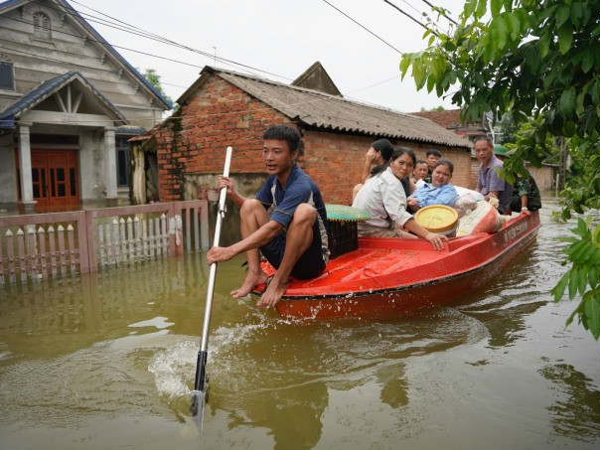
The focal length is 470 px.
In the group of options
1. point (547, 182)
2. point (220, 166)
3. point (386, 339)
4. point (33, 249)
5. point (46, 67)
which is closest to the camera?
point (386, 339)

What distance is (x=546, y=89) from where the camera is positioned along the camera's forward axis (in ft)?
7.44

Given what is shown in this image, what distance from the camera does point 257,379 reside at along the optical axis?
3378 mm

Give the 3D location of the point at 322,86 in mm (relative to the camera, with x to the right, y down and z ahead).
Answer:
(841, -5201, 17879)

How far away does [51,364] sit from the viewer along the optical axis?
3.71 m

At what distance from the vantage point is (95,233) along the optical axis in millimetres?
7030

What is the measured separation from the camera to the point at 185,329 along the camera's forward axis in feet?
14.8

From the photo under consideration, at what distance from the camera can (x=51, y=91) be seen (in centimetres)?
1455

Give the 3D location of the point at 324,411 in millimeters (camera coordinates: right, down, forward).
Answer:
(152, 1171, 2977)

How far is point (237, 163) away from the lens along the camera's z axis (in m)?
9.05

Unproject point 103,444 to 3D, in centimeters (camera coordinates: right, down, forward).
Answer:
(-108, 121, 261)

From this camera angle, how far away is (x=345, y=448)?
2.61 m

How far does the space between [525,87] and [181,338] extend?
3.33m

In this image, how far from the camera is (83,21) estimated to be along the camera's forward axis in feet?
57.4

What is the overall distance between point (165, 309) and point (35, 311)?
1.40 meters

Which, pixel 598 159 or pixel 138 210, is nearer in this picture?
pixel 598 159

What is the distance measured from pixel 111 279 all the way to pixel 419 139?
341 inches

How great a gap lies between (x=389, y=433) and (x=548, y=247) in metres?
7.56

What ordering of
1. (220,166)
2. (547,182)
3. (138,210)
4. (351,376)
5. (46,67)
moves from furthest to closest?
(547,182)
(46,67)
(220,166)
(138,210)
(351,376)

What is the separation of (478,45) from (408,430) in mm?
2122

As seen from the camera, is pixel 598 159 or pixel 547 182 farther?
pixel 547 182

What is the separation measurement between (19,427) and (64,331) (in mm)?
1837

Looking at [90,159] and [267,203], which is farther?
[90,159]
